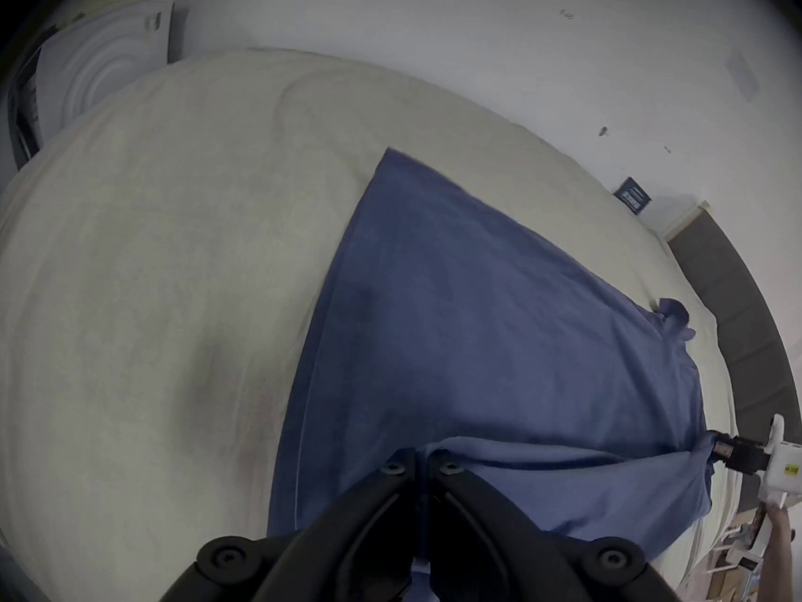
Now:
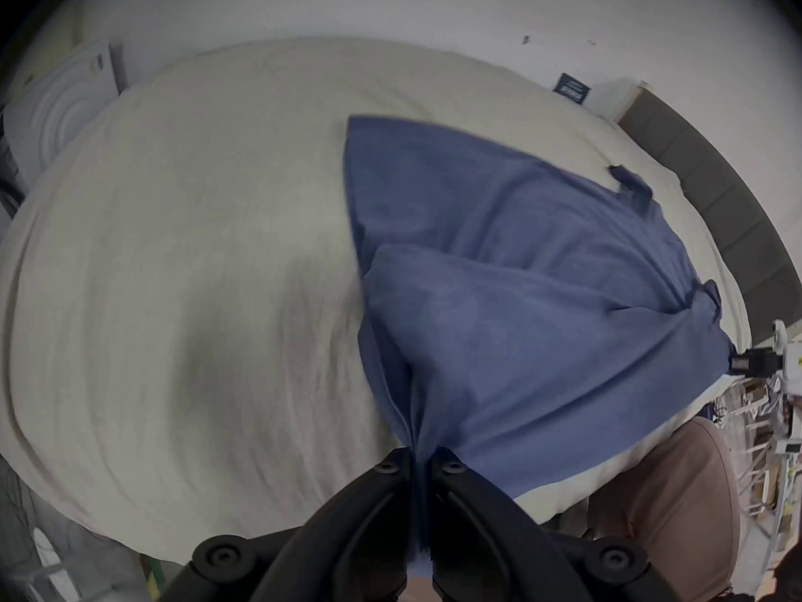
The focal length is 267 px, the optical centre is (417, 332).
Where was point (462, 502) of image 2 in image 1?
on the gripper
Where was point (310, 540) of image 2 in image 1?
on the gripper
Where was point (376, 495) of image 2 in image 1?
on the gripper
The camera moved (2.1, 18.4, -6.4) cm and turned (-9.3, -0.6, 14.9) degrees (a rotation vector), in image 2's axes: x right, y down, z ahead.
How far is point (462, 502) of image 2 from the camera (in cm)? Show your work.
Match in image 1: it moves with the camera, so can't triangulate
Estimated depth ~ 6.8 cm
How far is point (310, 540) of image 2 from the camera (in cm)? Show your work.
Match in image 1: it moves with the camera, so can't triangulate
Estimated depth ~ 4.9 cm
